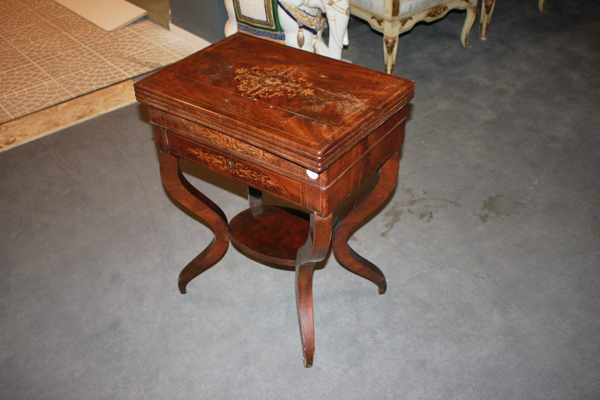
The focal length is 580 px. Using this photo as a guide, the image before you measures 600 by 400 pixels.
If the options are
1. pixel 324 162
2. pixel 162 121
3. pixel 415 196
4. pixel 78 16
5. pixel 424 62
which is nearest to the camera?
pixel 324 162

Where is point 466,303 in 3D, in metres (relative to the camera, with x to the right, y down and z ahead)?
(0.60, 0.37, 2.06)

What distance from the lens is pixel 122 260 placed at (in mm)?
2293

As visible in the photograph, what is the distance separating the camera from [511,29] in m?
3.82

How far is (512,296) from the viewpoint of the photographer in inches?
82.0

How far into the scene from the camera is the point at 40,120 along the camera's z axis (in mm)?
3152

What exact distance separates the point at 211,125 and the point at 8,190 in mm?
1601

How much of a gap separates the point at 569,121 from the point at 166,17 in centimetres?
273

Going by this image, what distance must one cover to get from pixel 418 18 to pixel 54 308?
241cm

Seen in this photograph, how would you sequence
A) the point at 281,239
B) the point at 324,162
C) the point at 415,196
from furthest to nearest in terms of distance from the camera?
the point at 415,196 > the point at 281,239 > the point at 324,162

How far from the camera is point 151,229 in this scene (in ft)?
7.96

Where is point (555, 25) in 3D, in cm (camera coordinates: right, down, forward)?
(171, -117, 386)

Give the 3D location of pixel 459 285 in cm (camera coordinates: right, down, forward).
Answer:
(59, 32, 213)

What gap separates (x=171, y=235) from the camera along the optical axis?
2.39 meters

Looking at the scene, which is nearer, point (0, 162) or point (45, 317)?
point (45, 317)

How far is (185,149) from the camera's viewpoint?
5.53 feet

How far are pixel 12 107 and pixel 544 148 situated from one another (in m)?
2.89

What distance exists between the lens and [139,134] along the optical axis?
9.81 feet

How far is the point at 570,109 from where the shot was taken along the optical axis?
3037 millimetres

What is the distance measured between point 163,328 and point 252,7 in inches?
58.5

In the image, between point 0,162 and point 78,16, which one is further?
point 78,16

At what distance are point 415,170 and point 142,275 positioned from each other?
1304 millimetres

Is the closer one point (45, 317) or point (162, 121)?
point (162, 121)
